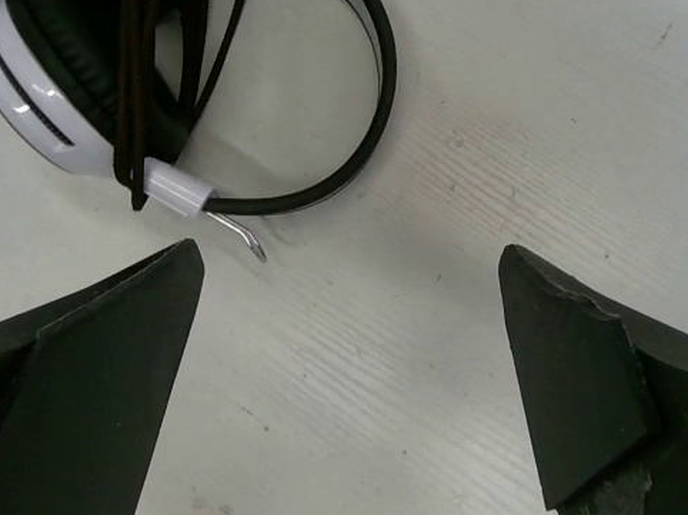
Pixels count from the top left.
I need to line up with the black padded ear cup at x=66, y=23. How far sideways? -> 11.8 cm to the left.
Determine the axial distance between the fingertips and the black padded ear cup at x=66, y=23. -> 11.3 cm.
